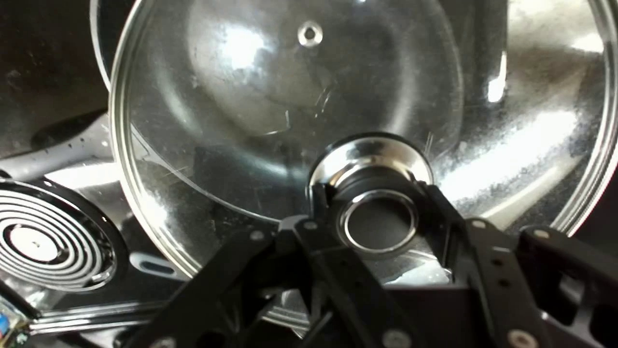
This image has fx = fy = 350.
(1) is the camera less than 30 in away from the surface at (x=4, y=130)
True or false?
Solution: True.
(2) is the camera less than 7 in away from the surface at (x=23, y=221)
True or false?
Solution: False.
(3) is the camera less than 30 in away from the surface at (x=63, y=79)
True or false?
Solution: True.
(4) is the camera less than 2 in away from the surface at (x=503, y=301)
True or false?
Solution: False.
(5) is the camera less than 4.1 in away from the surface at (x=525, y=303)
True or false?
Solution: True.
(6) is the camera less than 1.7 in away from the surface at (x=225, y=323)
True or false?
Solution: False.
